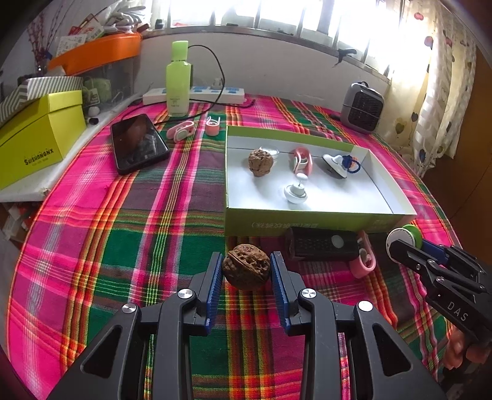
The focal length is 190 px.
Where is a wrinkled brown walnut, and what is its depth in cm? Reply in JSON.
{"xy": [246, 266], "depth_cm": 10.3}
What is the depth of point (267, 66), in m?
0.48
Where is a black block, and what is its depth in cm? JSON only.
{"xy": [320, 246], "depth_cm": 14.3}
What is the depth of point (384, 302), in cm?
13.1
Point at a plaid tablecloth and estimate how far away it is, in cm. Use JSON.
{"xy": [123, 246], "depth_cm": 14.0}
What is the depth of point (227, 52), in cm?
44.0
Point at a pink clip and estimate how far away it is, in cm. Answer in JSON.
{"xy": [364, 262], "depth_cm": 14.6}
